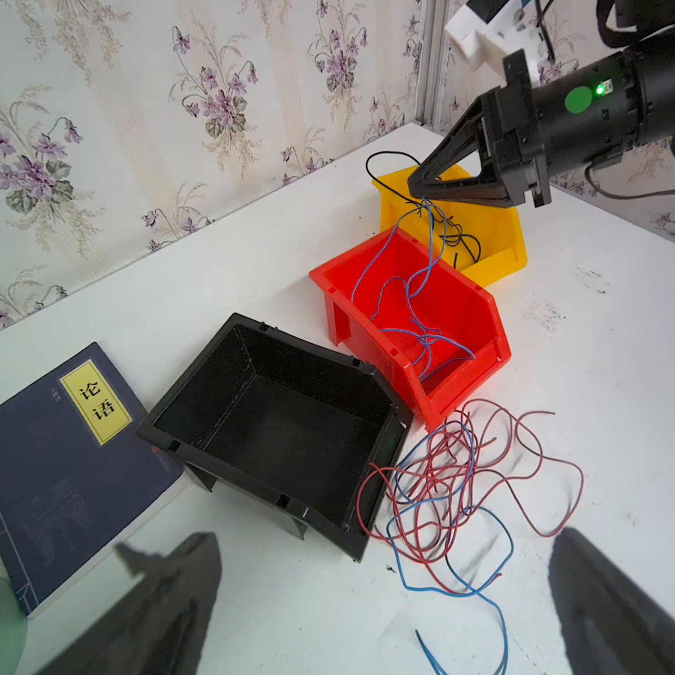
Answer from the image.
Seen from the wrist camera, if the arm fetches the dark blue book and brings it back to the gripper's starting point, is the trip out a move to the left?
Yes
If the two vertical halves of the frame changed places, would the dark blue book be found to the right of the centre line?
Yes
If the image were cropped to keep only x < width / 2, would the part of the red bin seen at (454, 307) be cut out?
Yes
